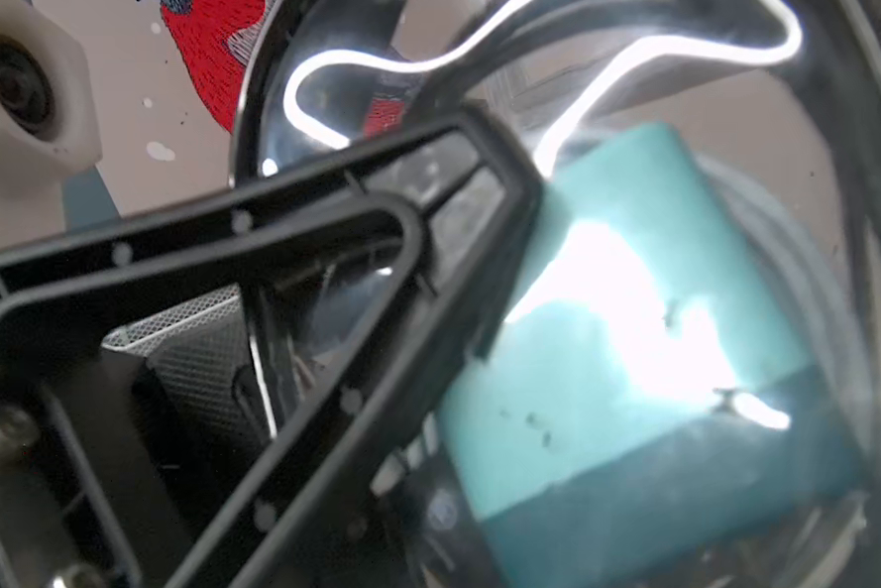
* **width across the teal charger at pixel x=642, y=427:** 4 centimeters
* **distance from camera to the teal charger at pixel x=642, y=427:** 7 centimeters
